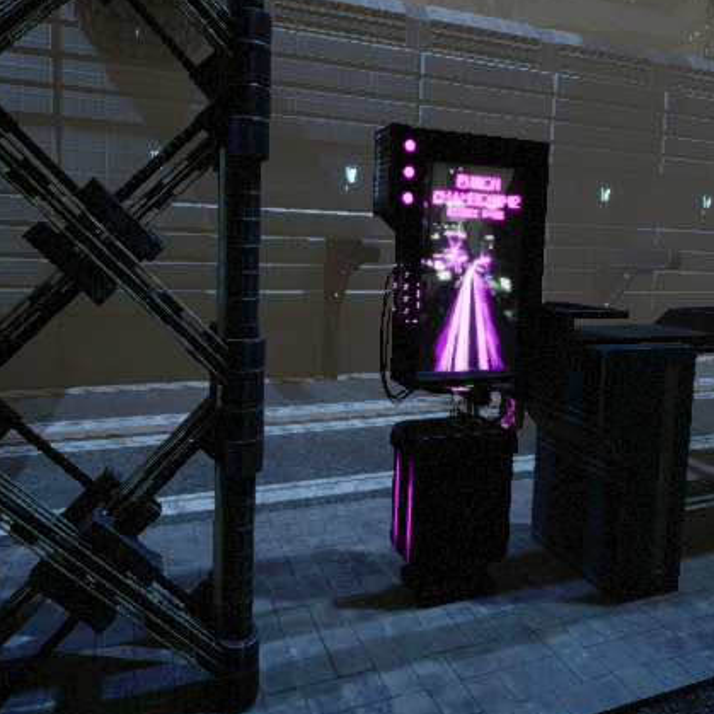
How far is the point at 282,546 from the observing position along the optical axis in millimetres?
8787

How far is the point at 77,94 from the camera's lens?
1530cm

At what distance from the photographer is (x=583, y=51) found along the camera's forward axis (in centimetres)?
2194

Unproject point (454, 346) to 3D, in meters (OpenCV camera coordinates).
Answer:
(1.24, -0.17, 7.16)

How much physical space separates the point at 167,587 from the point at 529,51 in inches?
904

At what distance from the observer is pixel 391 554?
8719mm

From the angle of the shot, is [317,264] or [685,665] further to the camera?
[317,264]

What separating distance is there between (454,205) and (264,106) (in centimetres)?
292

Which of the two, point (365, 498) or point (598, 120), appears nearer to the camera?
point (365, 498)

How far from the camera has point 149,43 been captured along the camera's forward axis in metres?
13.9

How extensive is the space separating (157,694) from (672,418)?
701 centimetres

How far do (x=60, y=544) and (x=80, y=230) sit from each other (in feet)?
9.14

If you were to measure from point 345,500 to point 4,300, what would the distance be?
1241 cm

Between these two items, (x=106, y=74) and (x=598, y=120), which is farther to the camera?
(x=598, y=120)

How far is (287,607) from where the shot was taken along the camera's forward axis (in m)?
7.40

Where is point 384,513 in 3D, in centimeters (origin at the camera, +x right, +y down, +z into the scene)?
(44, 266, 997)

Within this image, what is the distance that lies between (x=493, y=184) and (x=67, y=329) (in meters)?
14.8

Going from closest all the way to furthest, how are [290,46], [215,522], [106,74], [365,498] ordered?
[215,522] < [365,498] < [106,74] < [290,46]

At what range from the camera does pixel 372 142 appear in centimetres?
1887

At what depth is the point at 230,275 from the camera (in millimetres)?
5074

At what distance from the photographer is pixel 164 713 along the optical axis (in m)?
5.76

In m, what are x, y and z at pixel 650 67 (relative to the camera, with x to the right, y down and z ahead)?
(12.94, -12.88, 23.20)

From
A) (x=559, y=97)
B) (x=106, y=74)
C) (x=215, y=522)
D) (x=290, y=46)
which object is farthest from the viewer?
(x=559, y=97)
